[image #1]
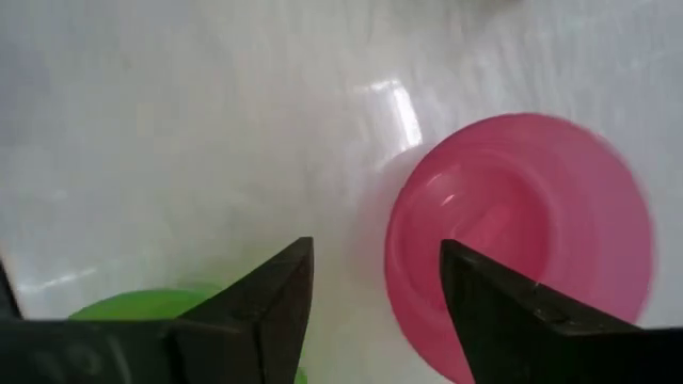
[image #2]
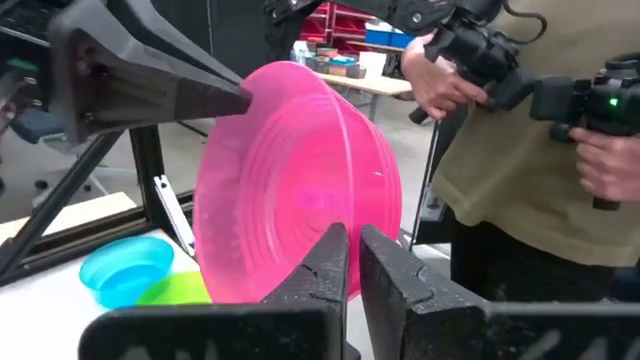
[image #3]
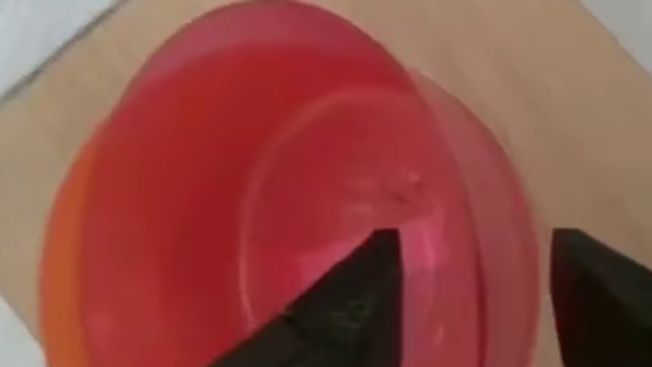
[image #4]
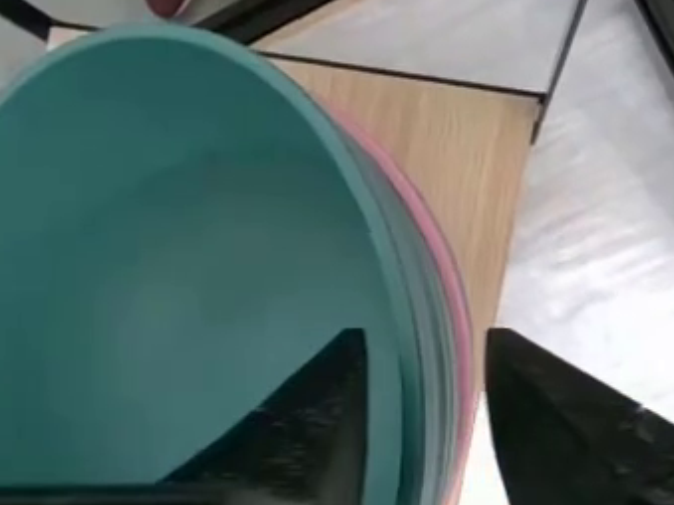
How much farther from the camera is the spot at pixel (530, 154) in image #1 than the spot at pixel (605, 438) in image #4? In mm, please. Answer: 129 mm
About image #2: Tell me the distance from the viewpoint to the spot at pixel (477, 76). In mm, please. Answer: around 513 mm
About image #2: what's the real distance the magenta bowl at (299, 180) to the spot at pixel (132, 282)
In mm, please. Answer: around 427 mm
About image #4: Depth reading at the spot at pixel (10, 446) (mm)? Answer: around 183 mm
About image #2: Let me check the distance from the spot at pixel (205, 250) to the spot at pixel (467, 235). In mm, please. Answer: around 750 mm
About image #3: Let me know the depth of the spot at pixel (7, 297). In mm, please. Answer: around 222 mm
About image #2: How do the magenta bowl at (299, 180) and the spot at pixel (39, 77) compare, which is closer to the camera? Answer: the spot at pixel (39, 77)
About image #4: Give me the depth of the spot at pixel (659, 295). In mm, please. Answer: around 258 mm
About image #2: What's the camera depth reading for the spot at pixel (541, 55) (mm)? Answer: around 522 mm
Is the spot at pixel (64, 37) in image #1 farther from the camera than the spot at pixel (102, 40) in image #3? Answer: no
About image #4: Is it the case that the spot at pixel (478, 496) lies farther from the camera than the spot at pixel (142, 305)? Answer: yes
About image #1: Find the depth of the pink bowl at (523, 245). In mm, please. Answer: around 199 mm
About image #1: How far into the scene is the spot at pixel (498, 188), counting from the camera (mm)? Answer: around 197 mm
